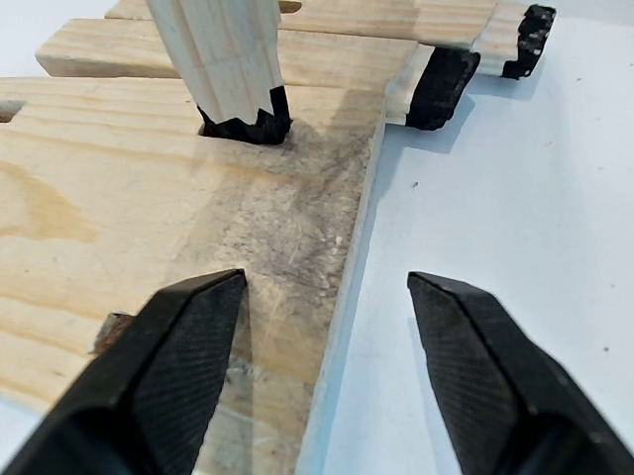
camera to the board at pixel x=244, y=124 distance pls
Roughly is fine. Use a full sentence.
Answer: Seen from the camera, the board at pixel x=244, y=124 lies at a depth of 5 in.
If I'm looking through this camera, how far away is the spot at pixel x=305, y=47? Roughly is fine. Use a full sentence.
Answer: From the lens, the spot at pixel x=305, y=47 is about 7 in away.
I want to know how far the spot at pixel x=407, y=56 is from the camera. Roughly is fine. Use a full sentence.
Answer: The camera sees the spot at pixel x=407, y=56 at a depth of 6 in.
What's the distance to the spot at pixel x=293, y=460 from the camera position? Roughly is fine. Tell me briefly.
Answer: The spot at pixel x=293, y=460 sits 3 in from the camera.
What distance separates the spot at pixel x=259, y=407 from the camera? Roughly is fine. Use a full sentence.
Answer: The spot at pixel x=259, y=407 has a depth from the camera of 3 in.
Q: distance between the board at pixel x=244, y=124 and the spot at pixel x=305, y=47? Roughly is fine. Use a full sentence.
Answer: The 3D distance between the board at pixel x=244, y=124 and the spot at pixel x=305, y=47 comes to 3 in.
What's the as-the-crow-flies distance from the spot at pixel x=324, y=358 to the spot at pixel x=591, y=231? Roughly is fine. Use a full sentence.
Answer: Measured in 3D, the distance from the spot at pixel x=324, y=358 to the spot at pixel x=591, y=231 is 5 in.
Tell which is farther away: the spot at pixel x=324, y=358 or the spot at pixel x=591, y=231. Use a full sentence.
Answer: Of the pair the spot at pixel x=324, y=358 and the spot at pixel x=591, y=231, the one farther out is the spot at pixel x=591, y=231.
